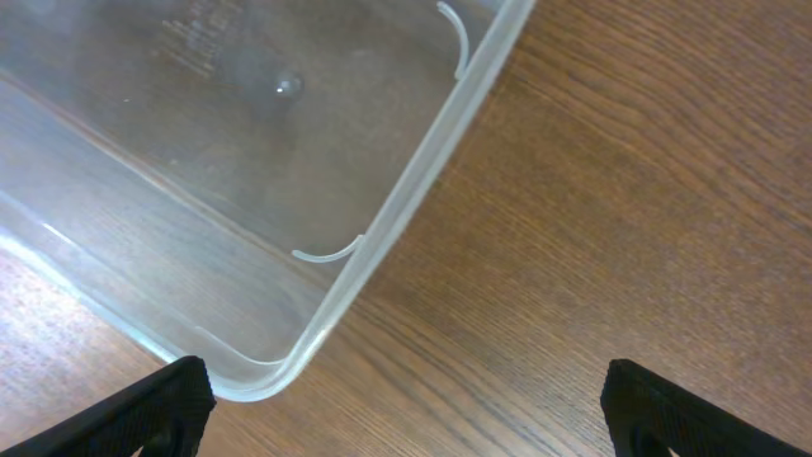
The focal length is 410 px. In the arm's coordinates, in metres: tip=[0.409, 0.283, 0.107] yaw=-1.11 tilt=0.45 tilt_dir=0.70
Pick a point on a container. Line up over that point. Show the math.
Container: pixel (232, 131)
Where the gripper would land: (428, 297)
Offset right in the image ≈ -0.105 m
Offset up in the image ≈ 0.087 m
Image right, in the arm's axes = (cos(yaw), sin(yaw)) = (cos(-1.11), sin(-1.11)) = (0.445, -0.896)
Image up, in the arm's axes = (-sin(yaw), cos(yaw)) = (0.896, 0.445)
Move = offset right × image right + offset up × image up = -0.105 × (0.445, -0.896) + 0.087 × (0.896, 0.445) = (0.031, 0.133) m
Goal = tip + move = (0.409, 0.283) + (0.031, 0.133) = (0.440, 0.416) m
Length of the move = √(0.031² + 0.133²) = 0.137 m
Lined up before the move (within 0.02 m)? 0.137 ≥ 0.02, so no
